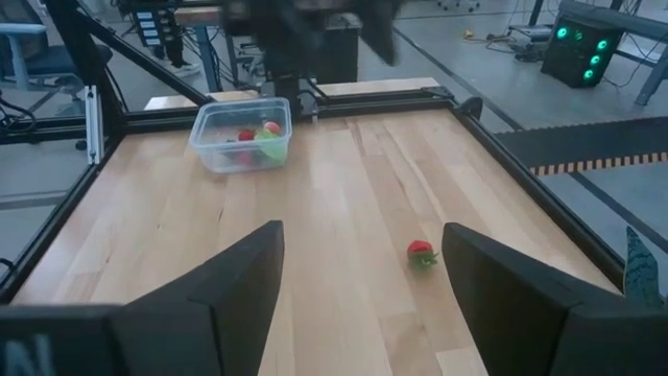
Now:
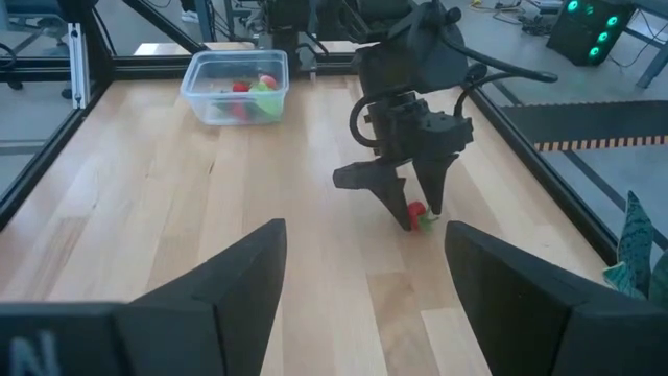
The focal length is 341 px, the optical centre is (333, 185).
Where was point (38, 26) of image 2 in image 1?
[55, 85]
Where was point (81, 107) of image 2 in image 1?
[96, 162]
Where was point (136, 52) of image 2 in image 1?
[146, 107]
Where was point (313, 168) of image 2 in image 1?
[319, 210]
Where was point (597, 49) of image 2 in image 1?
[591, 72]
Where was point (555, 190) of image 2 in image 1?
[561, 219]
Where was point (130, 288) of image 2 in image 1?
hidden
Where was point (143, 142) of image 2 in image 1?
[154, 193]
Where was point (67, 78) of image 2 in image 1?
[83, 136]
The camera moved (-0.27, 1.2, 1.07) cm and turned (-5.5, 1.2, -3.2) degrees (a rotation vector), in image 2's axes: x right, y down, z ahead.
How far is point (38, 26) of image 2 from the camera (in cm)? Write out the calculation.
Same point in image 1: (55, 85)
Lens distortion: small
Corrected for the turn = (55, 85) rotated by (5.5, -1.2, 3.2) degrees = (40, 29)
Parallax in y = 29 − 26 = 3 px, too small to triangulate
Depth by eye ≈ 201.4 cm
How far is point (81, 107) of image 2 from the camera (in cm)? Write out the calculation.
Same point in image 1: (96, 162)
Lens distortion: small
Corrected for the turn = (96, 162) rotated by (5.5, -1.2, 3.2) degrees = (85, 114)
Parallax in y = 114 − 107 = 7 px, too small to triangulate
Depth by eye ≈ 59.8 cm
